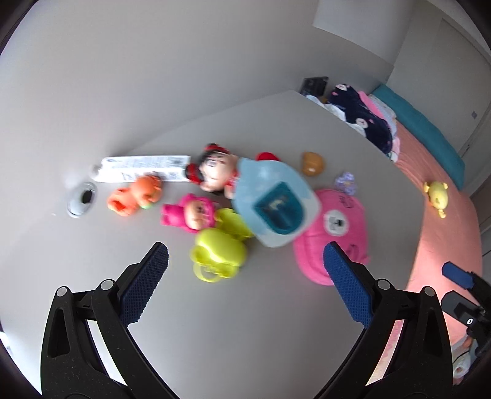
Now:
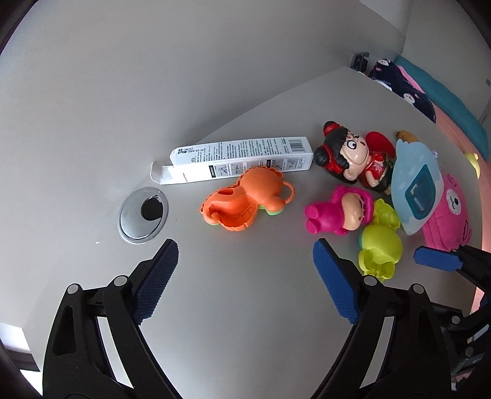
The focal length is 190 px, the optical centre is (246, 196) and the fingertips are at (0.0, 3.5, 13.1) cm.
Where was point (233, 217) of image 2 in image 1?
[123, 207]
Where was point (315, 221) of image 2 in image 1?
[166, 217]
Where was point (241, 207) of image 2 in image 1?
[128, 201]
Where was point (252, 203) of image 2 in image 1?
[134, 199]
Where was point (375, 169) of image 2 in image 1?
[234, 184]
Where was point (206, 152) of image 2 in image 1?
[121, 163]
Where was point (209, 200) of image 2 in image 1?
[113, 194]
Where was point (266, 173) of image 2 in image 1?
[147, 180]
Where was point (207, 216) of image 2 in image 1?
[109, 204]
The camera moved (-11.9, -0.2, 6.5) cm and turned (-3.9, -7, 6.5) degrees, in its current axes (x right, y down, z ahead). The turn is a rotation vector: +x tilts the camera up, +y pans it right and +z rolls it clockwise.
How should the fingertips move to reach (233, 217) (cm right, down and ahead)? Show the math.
Match in image 1: (123, 207)
Lens distortion: too large to triangulate
Estimated depth ≈ 16.5 cm
Right of the camera = (x − centre x) × depth ÷ focal length = (233 − 246) × 16.5 ÷ 190 = -1.1 cm
Down from the camera = (y − centre y) × depth ÷ focal length = (217 − 196) × 16.5 ÷ 190 = 1.8 cm
From the fingertips = (right, down, depth) − fingertips = (-1.1, 1.8, 16.5) − (0.0, 3.5, 13.1) = (-1.1, -1.7, 3.4) cm
Between the fingers? no
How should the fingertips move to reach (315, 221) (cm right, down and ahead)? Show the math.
Match in image 1: (166, 217)
Lens distortion: too large to triangulate
Estimated depth ≈ 14.7 cm
Right of the camera ≈ 5.6 cm
Down from the camera ≈ 2.0 cm
From the fingertips = (right, down, depth) − fingertips = (5.6, 2.0, 14.7) − (0.0, 3.5, 13.1) = (5.6, -1.5, 1.6) cm
Between the fingers? no
